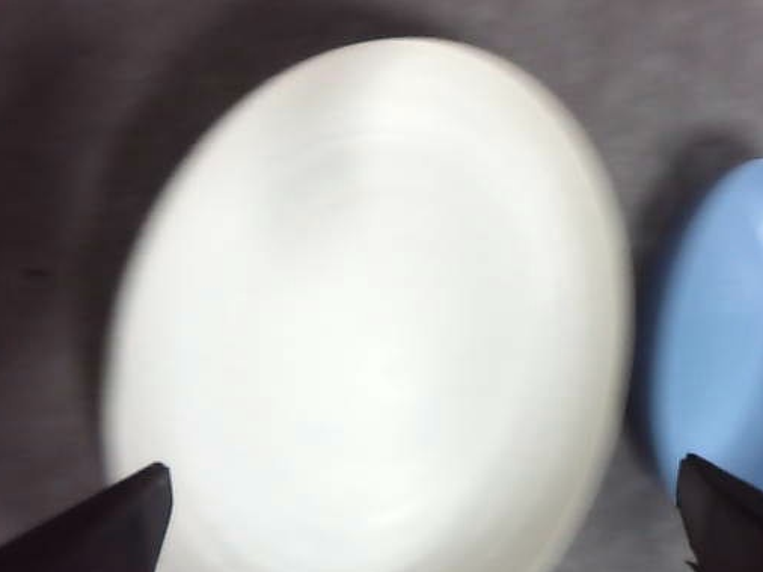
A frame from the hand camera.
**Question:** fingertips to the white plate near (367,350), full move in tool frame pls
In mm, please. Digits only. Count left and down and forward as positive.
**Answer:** 22, 23, 109

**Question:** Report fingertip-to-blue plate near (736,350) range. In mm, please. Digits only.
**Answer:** 335

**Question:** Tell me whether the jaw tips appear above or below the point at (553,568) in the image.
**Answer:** Above

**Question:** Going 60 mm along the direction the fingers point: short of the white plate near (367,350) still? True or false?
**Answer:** True

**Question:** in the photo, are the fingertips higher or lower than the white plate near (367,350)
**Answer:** Lower

